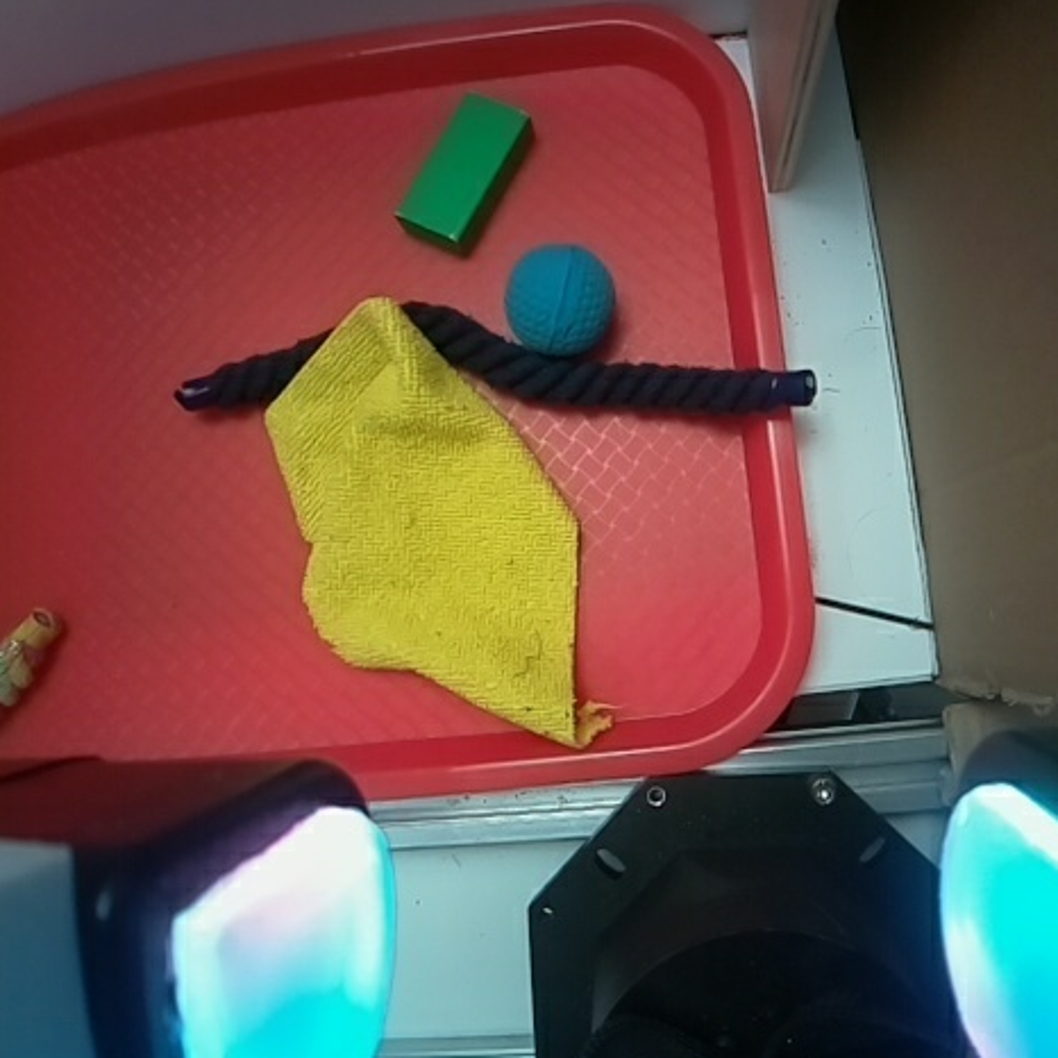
Input: Checking: how far is the blue ball at <561, 298> from my camera right now? Roughly is fine.
Output: 10 in
Input: Is the blue ball at <561, 298> more than 1 in wide, edge to edge?
Output: yes
